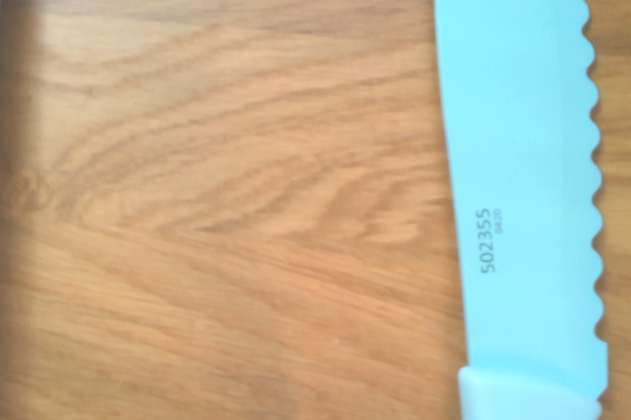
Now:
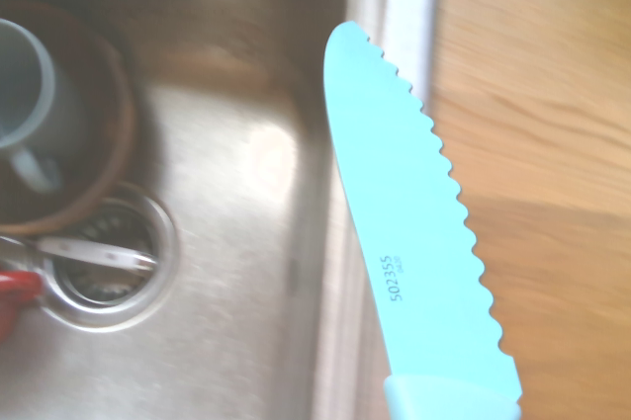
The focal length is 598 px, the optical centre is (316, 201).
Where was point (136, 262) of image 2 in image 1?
out of view
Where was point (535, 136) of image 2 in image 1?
out of view
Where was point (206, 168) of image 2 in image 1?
out of view
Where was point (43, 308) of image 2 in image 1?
out of view
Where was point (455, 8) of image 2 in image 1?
out of view
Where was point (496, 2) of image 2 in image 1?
out of view
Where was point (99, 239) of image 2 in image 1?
out of view
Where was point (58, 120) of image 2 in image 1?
out of view
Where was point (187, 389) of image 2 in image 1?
out of view
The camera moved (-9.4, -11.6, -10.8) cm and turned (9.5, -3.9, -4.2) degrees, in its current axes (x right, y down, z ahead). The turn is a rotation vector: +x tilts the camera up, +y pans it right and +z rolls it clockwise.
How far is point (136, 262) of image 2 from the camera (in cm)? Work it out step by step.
In image 1: out of view, so can't triangulate
Depth: about 47.7 cm
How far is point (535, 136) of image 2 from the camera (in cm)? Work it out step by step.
In image 1: out of view, so can't triangulate
Depth: about 28.6 cm
